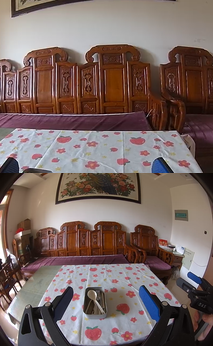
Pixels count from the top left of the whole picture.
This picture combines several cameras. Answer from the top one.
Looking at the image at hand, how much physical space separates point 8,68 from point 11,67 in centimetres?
4.8

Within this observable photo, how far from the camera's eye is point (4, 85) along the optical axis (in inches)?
66.53

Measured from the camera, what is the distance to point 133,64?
5.104 feet

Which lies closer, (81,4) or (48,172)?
(48,172)

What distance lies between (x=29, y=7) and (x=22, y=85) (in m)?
0.928

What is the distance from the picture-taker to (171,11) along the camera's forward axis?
1493 mm

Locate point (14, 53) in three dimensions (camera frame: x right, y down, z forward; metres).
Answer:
(-1.054, -0.431, 1.700)

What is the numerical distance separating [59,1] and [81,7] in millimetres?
253

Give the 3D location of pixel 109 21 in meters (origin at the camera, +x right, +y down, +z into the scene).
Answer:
(0.042, -0.656, 1.574)

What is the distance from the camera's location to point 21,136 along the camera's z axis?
839 millimetres

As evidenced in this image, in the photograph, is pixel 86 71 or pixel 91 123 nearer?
pixel 91 123

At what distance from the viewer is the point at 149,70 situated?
153.9 centimetres

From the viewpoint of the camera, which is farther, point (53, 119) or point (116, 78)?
point (116, 78)

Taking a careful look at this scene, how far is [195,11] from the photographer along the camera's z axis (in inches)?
57.46

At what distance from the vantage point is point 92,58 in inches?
63.19

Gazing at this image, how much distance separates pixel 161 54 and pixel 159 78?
237 millimetres

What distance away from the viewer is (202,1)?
1.427m

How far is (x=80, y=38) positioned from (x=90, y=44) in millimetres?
124

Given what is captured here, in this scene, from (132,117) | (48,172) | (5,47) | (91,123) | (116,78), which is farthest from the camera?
(5,47)

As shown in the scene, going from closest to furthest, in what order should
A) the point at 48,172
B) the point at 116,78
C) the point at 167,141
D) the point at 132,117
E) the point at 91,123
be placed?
the point at 48,172
the point at 167,141
the point at 91,123
the point at 132,117
the point at 116,78

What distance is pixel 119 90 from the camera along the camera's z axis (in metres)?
1.554

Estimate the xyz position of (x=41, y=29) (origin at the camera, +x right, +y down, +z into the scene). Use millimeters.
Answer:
(-681, -645, 1638)

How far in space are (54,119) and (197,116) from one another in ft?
4.376
